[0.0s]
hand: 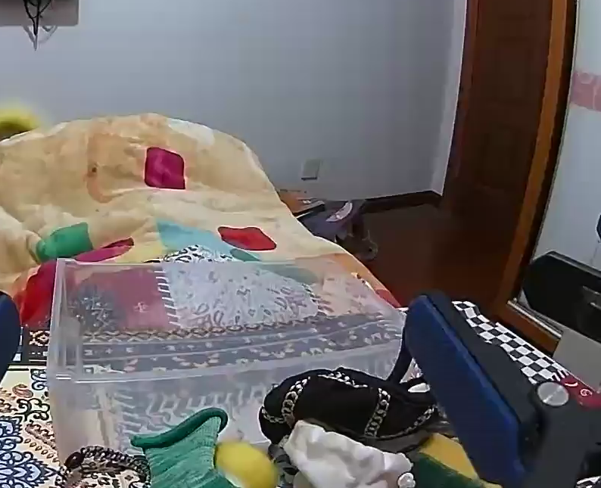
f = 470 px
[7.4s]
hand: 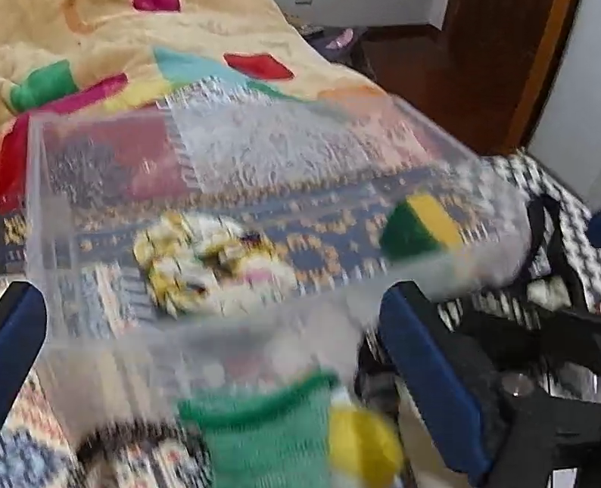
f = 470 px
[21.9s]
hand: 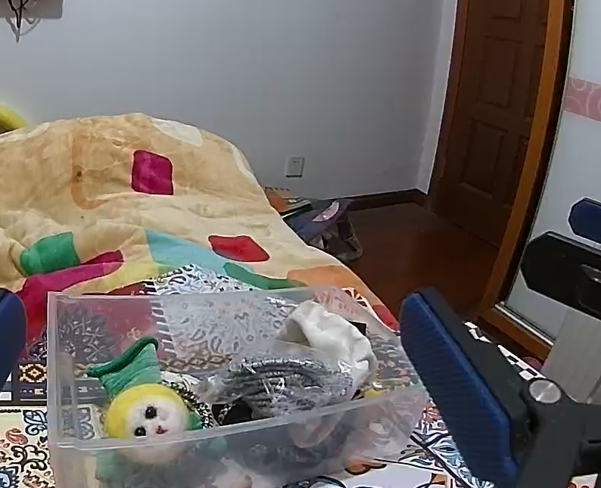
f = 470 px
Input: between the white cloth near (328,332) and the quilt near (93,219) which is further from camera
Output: quilt
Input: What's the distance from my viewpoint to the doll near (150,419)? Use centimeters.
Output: 24
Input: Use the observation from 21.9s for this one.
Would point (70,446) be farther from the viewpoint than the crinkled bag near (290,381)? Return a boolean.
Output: False
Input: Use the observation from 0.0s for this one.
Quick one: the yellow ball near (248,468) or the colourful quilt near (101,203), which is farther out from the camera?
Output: colourful quilt
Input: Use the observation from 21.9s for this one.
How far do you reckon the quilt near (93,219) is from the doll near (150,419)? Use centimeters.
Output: 55
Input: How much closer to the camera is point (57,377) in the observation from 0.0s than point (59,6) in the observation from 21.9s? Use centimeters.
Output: 103
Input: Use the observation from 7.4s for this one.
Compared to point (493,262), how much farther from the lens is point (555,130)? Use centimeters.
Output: 105
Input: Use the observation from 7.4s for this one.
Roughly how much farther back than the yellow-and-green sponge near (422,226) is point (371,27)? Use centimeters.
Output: 180
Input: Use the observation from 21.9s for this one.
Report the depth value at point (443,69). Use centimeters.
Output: 227
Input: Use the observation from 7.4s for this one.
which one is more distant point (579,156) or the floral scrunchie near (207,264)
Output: point (579,156)
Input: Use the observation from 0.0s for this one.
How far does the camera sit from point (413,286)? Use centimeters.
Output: 178
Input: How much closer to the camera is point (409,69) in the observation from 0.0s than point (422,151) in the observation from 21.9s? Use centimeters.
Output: 34
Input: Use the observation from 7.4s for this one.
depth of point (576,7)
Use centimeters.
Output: 104
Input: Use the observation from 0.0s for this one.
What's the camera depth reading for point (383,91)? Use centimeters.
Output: 214
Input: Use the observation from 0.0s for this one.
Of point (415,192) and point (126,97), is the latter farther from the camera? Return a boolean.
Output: False
